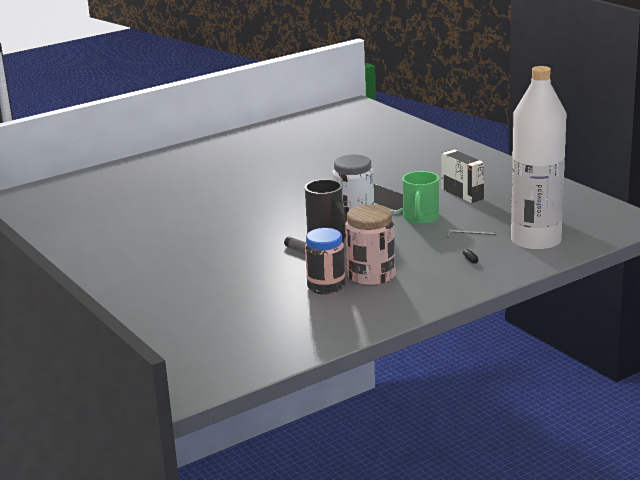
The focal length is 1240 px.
Q: Quick one: depth of the bottle located at 538,165?
A: approx. 2.09 m
Q: Looking at this photo, what's the depth of the mug located at 421,197?
A: approx. 2.25 m
Q: What distance is the spot at 582,334 from the camera at?
A: approx. 3.34 m
Q: Does the spot at 442,355 or the spot at 428,211 sit farther from the camera?
A: the spot at 442,355
Q: How far does the camera sit from the jar located at 325,261?
A: approx. 2.00 m
